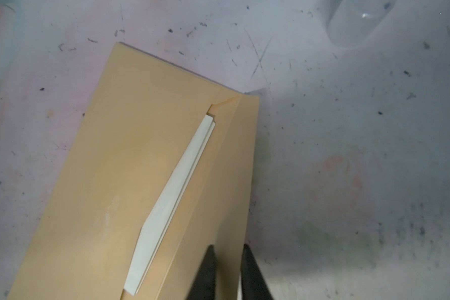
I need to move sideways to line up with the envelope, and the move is 0.091 m to the left.
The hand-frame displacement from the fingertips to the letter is 0.036 m to the left, 0.005 m up and 0.033 m forward.
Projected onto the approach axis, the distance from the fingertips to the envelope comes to 0.047 m.
